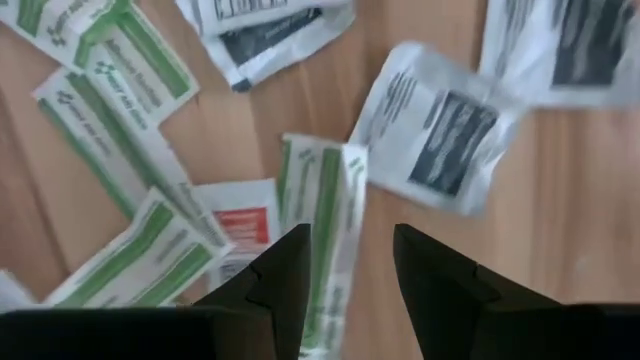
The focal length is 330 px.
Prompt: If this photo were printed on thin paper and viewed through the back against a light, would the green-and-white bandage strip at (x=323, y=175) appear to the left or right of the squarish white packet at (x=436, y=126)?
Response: right

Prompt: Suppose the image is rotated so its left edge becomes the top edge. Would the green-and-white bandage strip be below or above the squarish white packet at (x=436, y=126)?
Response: above

